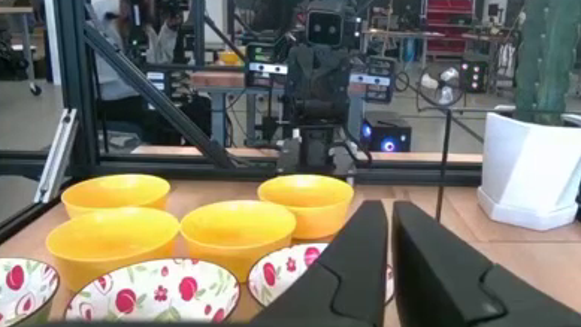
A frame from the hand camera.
What distance separates the surface at <79, 197> from the surface at <474, 236> in centimeters? Answer: 51.3 centimetres
Say which is more distant from the camera: the surface at <448, 269> or the surface at <536, 272>. Answer: The surface at <536, 272>
Say the depth of the surface at <575, 215>. Use centimeters. Answer: 66.0 centimetres
which of the surface at <61, 63> and the surface at <79, 197> does the camera see from farther away Answer: The surface at <61, 63>
Is the surface at <130, 214> less than 30 centimetres away from where the picture was taken? Answer: Nope
